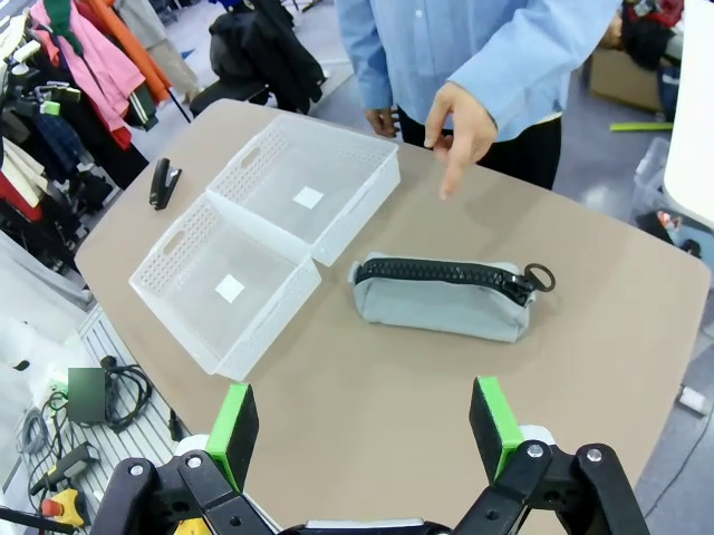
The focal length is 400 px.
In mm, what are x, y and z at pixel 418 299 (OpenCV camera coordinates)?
(81, 31, 528)

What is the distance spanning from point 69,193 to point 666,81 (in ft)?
13.729

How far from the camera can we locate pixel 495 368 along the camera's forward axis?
45.9cm

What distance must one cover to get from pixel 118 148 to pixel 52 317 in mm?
912

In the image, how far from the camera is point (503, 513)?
0.072m

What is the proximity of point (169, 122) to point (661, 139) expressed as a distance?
3.355 m

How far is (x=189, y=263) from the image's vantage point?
2.314 ft

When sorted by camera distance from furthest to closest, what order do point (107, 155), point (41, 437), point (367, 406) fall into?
point (107, 155), point (41, 437), point (367, 406)

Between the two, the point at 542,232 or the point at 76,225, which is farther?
the point at 76,225

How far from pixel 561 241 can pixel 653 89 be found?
1832mm

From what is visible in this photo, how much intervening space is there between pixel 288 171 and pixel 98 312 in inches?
26.59

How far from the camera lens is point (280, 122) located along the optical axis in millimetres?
743

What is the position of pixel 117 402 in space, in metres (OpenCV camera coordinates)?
(-0.540, 0.287, 0.772)

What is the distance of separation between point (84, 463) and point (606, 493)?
96.0cm

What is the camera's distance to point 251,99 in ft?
6.986

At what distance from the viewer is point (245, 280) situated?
2.120 feet

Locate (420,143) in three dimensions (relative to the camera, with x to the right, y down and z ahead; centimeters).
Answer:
(13.0, -27.5, 80.4)

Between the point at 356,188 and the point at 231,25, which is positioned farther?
the point at 231,25

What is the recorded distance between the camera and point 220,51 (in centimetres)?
197.9

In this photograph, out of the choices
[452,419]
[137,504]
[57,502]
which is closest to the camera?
[137,504]

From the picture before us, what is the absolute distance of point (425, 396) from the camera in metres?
0.469

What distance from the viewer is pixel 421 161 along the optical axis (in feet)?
2.183

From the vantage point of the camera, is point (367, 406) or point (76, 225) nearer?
point (367, 406)
